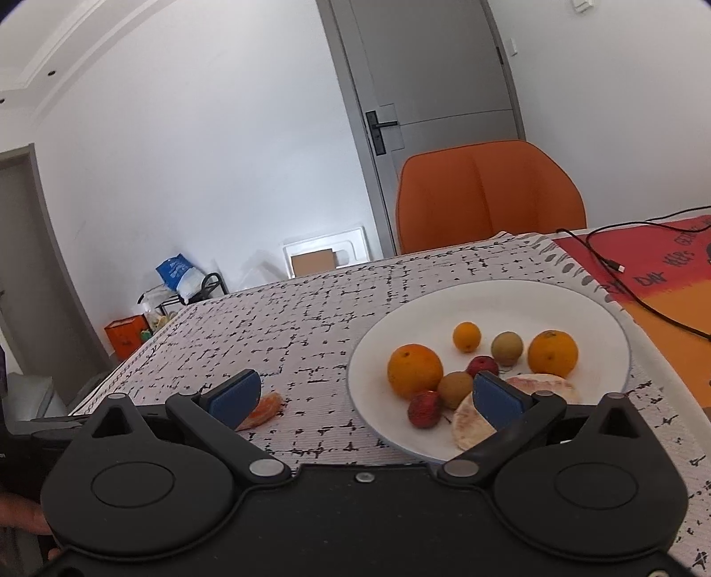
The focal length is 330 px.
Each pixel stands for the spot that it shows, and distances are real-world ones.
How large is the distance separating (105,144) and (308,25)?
1.59 m

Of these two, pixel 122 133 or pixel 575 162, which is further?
pixel 122 133

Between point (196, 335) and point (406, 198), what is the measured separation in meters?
0.51

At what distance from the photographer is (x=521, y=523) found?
39 millimetres

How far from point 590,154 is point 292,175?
1437 mm

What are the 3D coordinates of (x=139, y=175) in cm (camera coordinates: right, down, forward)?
(-148.6, -77.2, 171.5)

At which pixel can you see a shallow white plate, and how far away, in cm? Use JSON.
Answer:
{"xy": [445, 311], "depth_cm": 30.1}

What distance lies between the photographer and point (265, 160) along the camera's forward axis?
166.2cm

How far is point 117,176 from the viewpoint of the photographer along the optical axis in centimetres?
170.9

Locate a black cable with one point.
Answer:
(613, 265)

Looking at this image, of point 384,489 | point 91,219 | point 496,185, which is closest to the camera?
point 384,489

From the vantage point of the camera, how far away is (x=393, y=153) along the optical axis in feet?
5.21

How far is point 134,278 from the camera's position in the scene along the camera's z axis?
2.01 meters

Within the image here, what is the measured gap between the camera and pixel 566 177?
0.67 meters

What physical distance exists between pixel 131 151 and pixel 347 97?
1.47 m

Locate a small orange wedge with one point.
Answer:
(265,411)

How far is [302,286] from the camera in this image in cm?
53.8

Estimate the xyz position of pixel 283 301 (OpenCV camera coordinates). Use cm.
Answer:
(-12.6, 1.2, 50.1)

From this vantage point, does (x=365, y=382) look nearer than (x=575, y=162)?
Yes

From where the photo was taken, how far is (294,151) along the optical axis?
1.63 m
